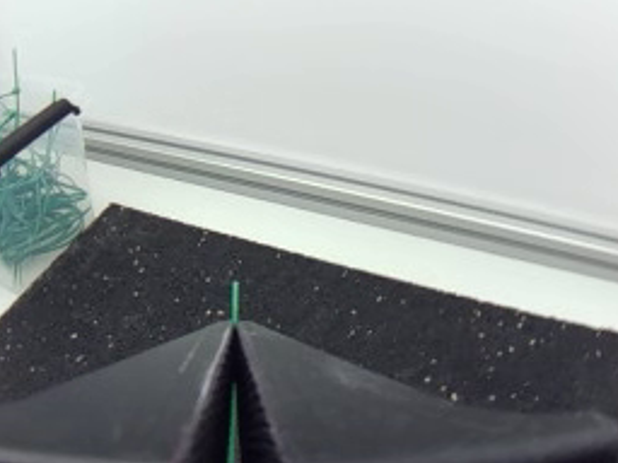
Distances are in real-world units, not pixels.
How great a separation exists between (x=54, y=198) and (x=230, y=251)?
7.87 inches

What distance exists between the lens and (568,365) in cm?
44.6

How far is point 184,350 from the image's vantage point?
0.082 m

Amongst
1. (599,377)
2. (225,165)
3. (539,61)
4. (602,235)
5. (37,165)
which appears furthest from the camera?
(225,165)

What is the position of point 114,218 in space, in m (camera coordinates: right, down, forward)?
(-0.224, -0.014, 0.606)

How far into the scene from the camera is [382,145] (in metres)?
0.599

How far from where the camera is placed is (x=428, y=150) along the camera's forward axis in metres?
0.582

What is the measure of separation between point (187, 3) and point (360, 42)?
202 mm

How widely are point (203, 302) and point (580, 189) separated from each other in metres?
0.407

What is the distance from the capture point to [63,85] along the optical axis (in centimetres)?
52.8

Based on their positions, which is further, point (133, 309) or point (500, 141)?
point (500, 141)

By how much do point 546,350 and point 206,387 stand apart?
463mm

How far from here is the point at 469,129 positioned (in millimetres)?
546

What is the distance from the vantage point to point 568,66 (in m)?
0.460

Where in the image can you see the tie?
(235, 297)

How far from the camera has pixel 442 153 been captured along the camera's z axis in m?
0.576

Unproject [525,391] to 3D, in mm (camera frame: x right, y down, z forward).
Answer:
(186, 137, 429)

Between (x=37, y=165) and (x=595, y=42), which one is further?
(x=37, y=165)
